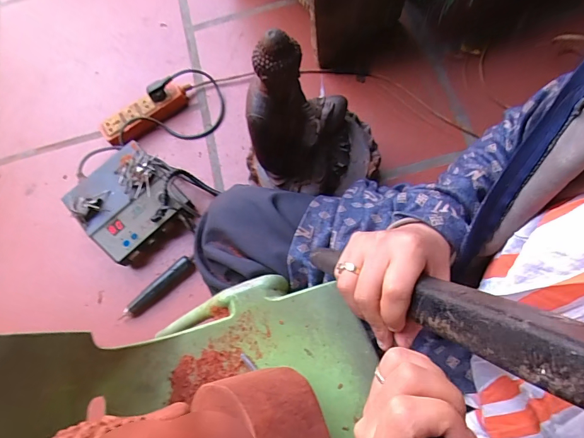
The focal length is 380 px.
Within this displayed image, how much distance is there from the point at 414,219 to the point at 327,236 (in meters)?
0.148

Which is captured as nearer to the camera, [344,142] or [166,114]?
[344,142]

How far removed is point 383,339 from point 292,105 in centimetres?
34.6

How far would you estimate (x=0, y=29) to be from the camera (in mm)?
940

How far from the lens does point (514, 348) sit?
19.0 centimetres

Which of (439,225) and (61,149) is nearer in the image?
(439,225)

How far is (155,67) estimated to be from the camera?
2.841 ft

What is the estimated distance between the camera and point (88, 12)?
0.936 meters

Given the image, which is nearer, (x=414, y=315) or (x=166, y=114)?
(x=414, y=315)

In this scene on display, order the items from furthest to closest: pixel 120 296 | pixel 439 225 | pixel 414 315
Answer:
pixel 120 296 → pixel 439 225 → pixel 414 315

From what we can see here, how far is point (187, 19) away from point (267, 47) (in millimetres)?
600

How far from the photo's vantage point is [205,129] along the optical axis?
81.4 centimetres

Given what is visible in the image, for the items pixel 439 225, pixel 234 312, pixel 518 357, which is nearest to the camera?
pixel 518 357

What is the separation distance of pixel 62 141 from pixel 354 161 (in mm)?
650

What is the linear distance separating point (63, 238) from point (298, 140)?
1.775 ft

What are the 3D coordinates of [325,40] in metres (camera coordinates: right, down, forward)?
(0.069, -0.370, 0.784)

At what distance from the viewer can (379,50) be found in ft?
2.906

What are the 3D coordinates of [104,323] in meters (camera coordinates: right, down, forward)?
(-0.350, 0.195, 0.707)

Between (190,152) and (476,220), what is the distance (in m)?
0.635

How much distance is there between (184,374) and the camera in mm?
433

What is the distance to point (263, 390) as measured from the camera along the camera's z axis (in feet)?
1.056

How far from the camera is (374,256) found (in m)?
0.284

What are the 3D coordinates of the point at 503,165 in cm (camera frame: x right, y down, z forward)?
(21.1, -5.3, 37.7)
